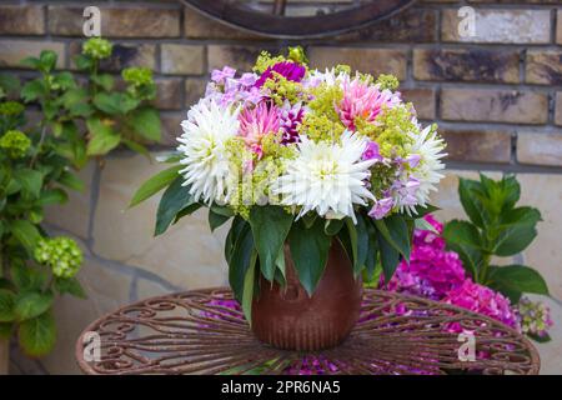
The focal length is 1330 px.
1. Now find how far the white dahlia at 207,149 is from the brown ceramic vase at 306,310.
0.25m
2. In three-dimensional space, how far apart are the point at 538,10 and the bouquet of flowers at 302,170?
0.86m
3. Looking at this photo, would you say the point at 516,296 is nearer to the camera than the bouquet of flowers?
no
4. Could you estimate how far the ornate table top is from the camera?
1.79m
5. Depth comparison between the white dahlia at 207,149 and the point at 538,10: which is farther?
the point at 538,10
